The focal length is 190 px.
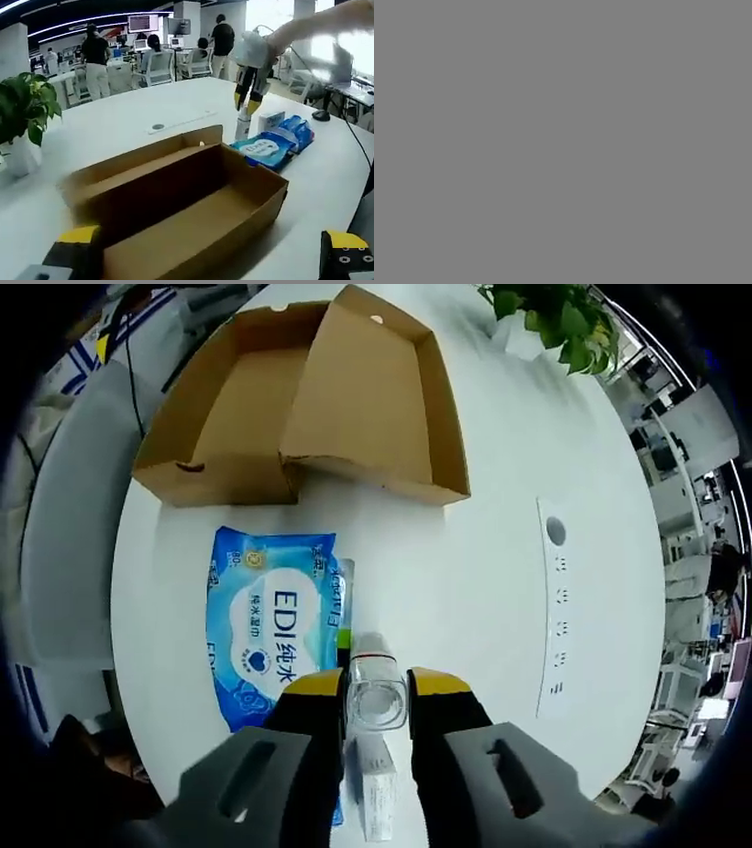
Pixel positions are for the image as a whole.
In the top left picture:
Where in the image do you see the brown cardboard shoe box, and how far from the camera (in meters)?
(185, 210), 0.331 meters

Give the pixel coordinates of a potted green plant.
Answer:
(6, 119)

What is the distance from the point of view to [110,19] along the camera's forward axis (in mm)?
5109

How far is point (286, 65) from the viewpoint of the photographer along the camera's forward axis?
3.877 m

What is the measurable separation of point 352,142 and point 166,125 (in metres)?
0.664

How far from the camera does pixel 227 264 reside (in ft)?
0.767

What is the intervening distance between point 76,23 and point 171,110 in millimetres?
6454

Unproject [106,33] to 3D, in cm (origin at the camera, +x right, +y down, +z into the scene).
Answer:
(-283.4, -352.5, 537.1)

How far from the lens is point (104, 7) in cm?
454.1

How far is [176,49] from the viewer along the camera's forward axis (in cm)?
338.2

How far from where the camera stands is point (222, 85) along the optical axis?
1.108 m

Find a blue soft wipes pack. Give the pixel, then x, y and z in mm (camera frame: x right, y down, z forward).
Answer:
[269, 146], at (195, 17, 434)

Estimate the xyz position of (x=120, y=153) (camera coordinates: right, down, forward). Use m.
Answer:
(-0.186, 0.036, 0.518)

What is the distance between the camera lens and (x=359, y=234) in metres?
0.230

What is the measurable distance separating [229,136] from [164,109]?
33.3cm

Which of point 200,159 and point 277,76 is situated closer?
point 200,159

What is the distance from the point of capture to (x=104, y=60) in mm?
2419

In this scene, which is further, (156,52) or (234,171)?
(156,52)

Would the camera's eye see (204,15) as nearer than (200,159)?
No

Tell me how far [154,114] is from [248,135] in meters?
0.373
